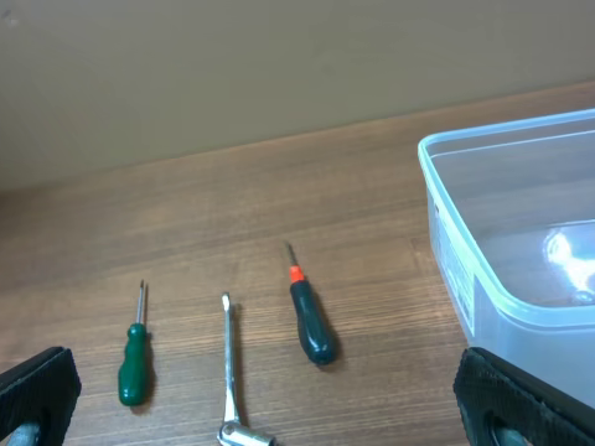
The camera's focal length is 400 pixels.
The forward offset of the container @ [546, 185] from the gripper's fingertips along the approach axis is 8.9 inches.
The forward offset of the screwdriver @ [316, 340] from the gripper's fingertips along the approach axis is 5.7 inches.
To line up with the screwdriver @ [316, 340], the gripper must shift right.
To reach the container, the hand has to go right.
